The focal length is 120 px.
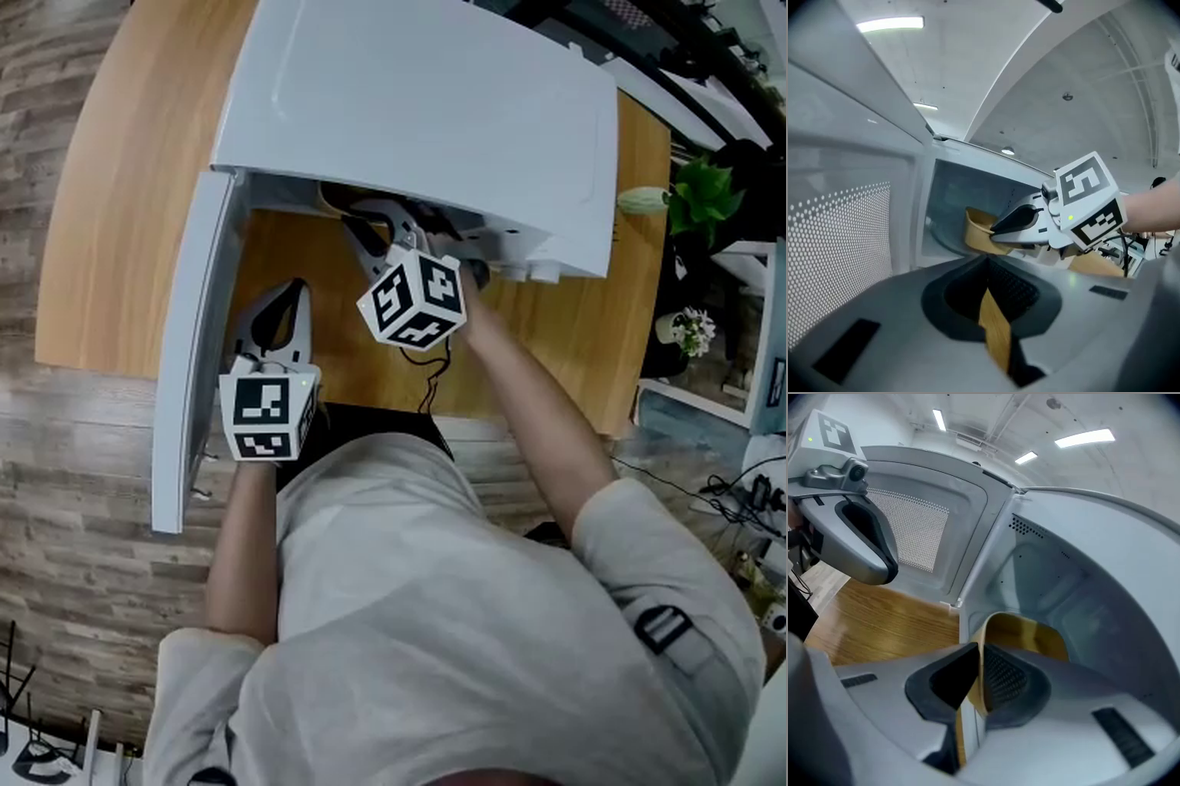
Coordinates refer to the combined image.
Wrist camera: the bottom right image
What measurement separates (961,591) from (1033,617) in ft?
0.667

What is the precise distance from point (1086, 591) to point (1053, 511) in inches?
10.39

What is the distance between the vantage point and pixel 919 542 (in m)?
0.161

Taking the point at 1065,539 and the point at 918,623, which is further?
the point at 918,623

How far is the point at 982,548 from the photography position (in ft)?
0.539

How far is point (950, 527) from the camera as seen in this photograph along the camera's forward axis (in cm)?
14.6

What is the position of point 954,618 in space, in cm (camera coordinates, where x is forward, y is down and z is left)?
(24.5, 6.2, 6.4)

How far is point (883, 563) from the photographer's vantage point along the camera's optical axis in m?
0.070

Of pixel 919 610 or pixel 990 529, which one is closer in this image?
pixel 990 529

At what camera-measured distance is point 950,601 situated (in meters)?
0.239

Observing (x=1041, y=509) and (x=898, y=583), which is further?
(x=898, y=583)

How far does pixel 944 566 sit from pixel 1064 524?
0.175m

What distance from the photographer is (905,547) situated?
0.535 feet

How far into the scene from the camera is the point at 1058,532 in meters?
0.065

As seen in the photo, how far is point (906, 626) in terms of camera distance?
0.606ft

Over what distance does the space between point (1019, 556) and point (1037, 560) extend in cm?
3.6

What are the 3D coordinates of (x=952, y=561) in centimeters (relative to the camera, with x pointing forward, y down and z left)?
(18.0, -4.7, 5.0)

